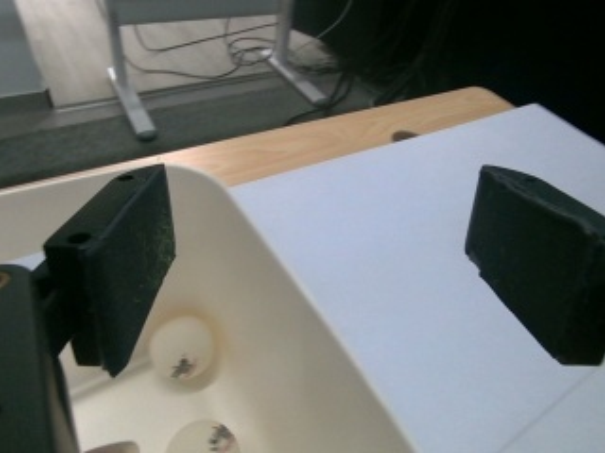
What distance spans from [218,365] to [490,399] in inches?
7.54

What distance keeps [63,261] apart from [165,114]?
1.722 m

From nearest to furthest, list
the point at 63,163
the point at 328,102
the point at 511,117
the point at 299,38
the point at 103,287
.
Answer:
1. the point at 103,287
2. the point at 511,117
3. the point at 63,163
4. the point at 328,102
5. the point at 299,38

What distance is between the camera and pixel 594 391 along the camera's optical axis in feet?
1.014

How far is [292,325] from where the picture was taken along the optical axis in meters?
0.169

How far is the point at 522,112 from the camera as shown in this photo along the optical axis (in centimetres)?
61.8

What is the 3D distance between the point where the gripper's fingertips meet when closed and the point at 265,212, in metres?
0.280

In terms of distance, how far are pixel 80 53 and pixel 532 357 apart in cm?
217.7

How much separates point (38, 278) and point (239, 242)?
12.1cm

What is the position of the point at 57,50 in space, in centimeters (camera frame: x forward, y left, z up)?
(187.2, 114.0, 82.3)

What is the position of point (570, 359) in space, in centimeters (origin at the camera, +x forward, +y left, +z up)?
(8.2, -5.3, -2.7)

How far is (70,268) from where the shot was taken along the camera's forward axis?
0.071 m

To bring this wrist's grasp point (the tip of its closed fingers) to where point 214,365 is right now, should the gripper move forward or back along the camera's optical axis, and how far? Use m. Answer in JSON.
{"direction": "forward", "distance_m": 0.159}

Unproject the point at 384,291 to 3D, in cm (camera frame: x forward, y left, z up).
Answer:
(34.2, -6.8, -5.4)

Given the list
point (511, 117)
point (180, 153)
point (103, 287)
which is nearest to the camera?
point (103, 287)

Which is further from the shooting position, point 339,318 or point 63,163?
point 63,163

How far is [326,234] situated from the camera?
0.377m

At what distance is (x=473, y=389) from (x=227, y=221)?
0.221m

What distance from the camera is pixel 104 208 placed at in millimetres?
83

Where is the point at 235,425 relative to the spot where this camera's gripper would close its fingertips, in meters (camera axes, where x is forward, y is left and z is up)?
(0.140, 0.043, -0.126)

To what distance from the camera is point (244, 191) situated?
15.82 inches

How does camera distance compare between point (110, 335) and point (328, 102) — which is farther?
point (328, 102)

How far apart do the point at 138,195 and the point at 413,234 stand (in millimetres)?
338

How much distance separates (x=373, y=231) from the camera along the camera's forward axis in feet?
1.277

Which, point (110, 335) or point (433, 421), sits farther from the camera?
point (433, 421)

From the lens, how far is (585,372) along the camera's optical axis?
1.049 feet

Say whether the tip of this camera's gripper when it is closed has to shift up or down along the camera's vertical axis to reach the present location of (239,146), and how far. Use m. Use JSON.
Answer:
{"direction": "up", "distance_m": 0.091}
